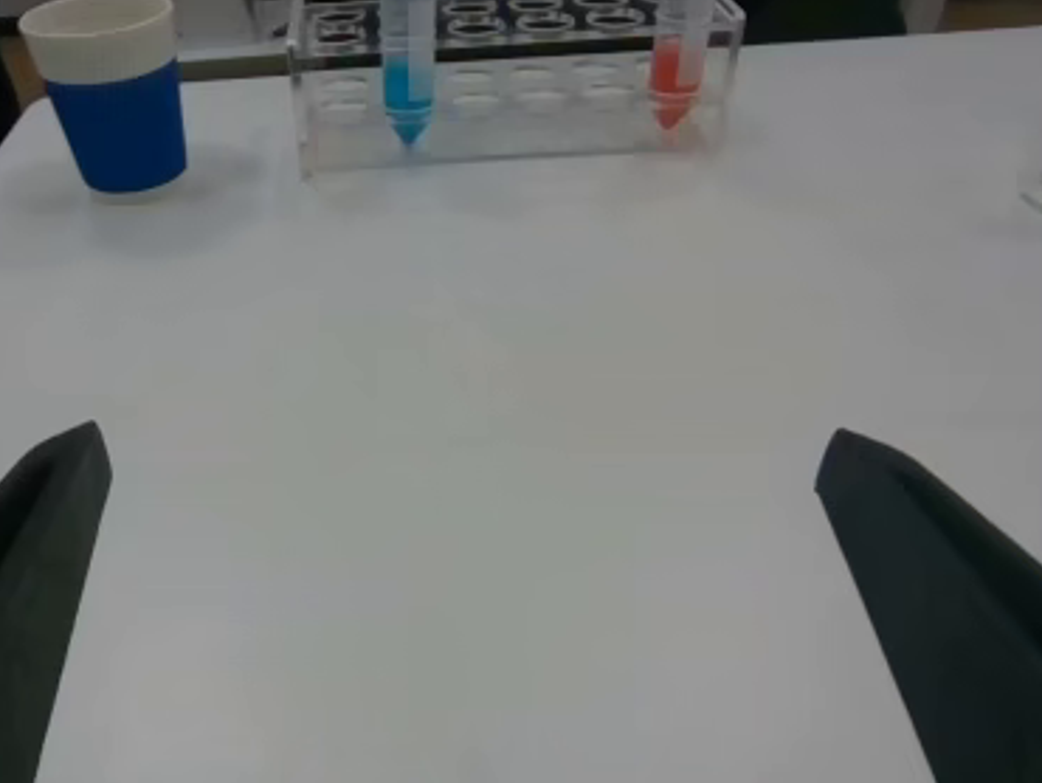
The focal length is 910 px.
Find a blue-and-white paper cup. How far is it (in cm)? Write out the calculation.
Location: (122, 105)
Edge pixels: (52, 101), (178, 90)
Span in the image = sqrt((178 - 52)^2 + (101 - 90)^2) = 126 px
True span ≈ 6.4 cm
Distance from the camera = focal length * true span / span in the image = 910 * 6.4 / 126 = 46.2 cm
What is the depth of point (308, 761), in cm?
24.8
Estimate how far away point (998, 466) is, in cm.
31.7
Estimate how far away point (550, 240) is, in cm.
44.9
